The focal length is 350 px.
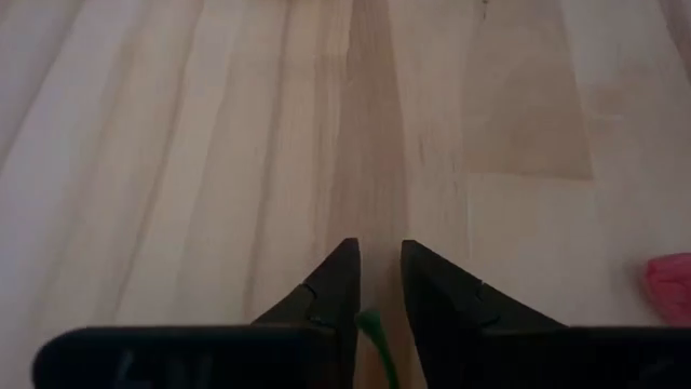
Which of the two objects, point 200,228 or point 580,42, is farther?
point 580,42

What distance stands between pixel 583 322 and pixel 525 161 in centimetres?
5.4

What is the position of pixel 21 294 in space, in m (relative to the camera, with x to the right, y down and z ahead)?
(-0.096, 0.028, 0.102)

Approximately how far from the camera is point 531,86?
0.136 metres

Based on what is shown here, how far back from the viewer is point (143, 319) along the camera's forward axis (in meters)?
0.099

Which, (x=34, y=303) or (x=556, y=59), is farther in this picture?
(x=556, y=59)

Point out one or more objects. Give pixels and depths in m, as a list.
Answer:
- green stem [369, 327]: 0.099 m

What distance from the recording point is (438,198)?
116 millimetres

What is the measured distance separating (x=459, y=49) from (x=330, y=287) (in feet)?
0.387

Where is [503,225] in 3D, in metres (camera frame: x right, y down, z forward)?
(0.050, 0.009, 0.113)

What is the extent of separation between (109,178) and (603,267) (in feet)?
0.534

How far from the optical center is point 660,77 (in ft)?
0.456

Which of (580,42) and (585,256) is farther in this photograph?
(580,42)

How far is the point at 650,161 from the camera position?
123 millimetres

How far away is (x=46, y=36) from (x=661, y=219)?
0.786 ft

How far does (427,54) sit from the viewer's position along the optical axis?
0.465 ft

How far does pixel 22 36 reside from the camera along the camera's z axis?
0.141 meters

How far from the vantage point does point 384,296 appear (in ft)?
0.339
